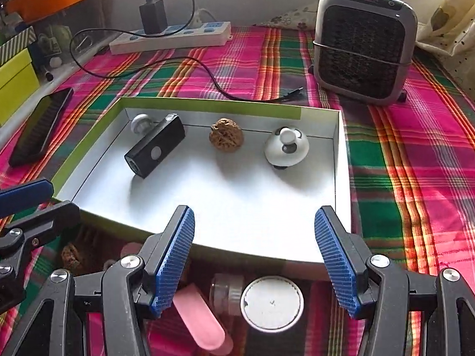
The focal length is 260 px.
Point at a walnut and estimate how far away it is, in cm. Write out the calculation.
Pixel: (227, 134)
Edge pixels: (214, 124), (238, 148)
Size in pixels = √((238 − 214)² + (148 − 124)²) = 34 px
Real size ≈ 3.1 cm
Depth = focal length × real size ÷ size in pixels = 260 × 3.1 ÷ 34 = 23.7 cm
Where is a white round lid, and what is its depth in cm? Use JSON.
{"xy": [272, 303], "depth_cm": 11.9}
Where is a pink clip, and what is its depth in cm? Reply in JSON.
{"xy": [200, 321], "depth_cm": 11.8}
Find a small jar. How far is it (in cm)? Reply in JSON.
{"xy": [227, 294], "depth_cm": 12.9}
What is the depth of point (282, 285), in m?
0.126
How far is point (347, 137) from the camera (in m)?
0.252
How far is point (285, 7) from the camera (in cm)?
51.7
